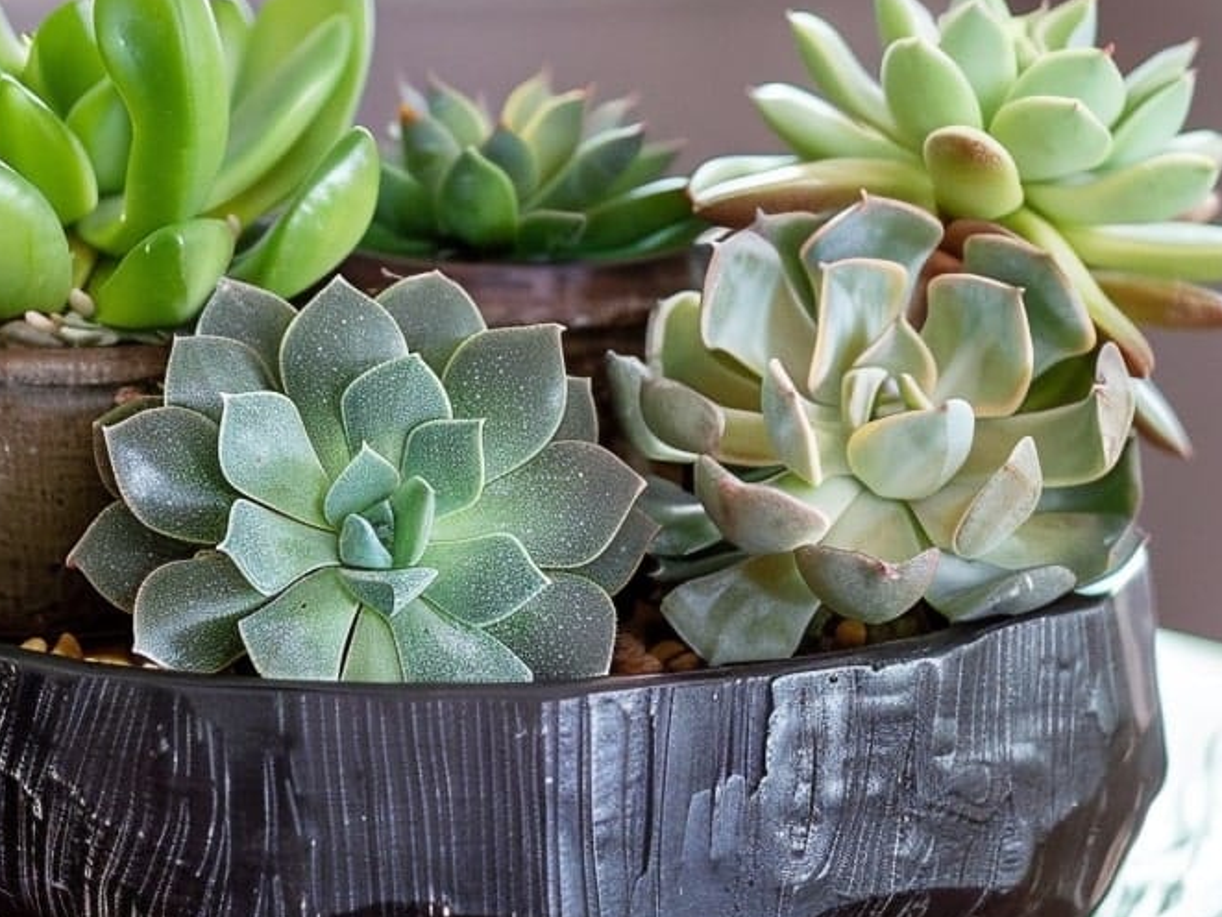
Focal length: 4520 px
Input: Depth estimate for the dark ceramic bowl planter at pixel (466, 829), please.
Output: 0.793 m.
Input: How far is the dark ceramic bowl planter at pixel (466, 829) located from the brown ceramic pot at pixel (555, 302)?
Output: 0.152 m.
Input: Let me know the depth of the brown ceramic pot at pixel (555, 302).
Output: 0.912 m.
